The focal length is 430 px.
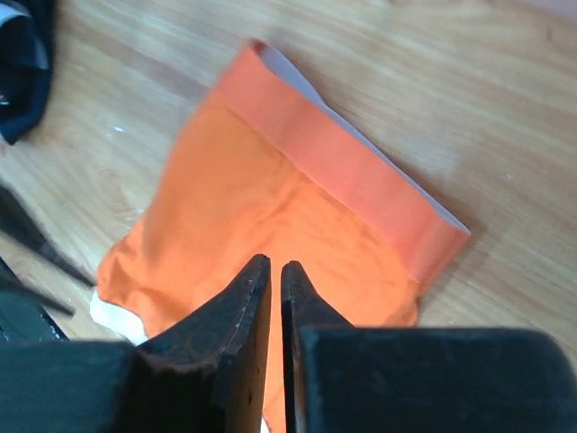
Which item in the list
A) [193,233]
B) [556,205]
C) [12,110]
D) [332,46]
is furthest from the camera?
[12,110]

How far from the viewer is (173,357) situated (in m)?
0.066

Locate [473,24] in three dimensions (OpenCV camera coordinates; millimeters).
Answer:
(81, -84, 187)

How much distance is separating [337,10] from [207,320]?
0.621 feet

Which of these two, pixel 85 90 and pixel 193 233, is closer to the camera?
pixel 193 233

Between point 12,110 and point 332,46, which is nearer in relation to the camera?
point 332,46

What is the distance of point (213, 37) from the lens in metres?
0.271

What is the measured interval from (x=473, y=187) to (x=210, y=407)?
0.168 metres

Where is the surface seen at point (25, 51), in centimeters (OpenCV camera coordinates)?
(-21.9, -13.8, 35.9)

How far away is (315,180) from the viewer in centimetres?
21.9

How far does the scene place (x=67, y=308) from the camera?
0.231 metres

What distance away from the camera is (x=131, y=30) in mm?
313

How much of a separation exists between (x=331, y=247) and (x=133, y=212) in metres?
0.177

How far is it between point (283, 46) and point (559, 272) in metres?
0.178

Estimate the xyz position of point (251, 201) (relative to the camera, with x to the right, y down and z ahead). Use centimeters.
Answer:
(-2.1, -0.8, 24.7)

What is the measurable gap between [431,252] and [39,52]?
35.8cm

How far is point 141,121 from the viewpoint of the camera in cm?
31.7

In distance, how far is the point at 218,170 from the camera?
25.2cm

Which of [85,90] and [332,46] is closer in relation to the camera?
[332,46]

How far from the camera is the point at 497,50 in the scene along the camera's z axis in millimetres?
183

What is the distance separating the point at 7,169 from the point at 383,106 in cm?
40.7

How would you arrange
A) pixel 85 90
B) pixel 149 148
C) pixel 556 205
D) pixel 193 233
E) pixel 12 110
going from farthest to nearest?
pixel 12 110 → pixel 85 90 → pixel 149 148 → pixel 193 233 → pixel 556 205

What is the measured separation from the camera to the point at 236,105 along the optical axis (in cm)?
23.3
